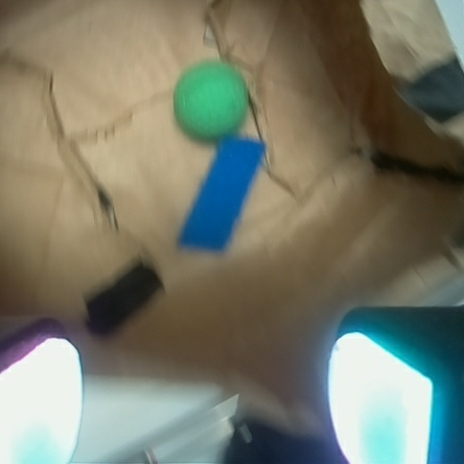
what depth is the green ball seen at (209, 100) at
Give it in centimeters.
17.1

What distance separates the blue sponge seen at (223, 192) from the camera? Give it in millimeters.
196

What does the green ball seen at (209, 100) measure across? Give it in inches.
1.5

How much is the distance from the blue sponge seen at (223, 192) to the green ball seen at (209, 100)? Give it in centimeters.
5.1

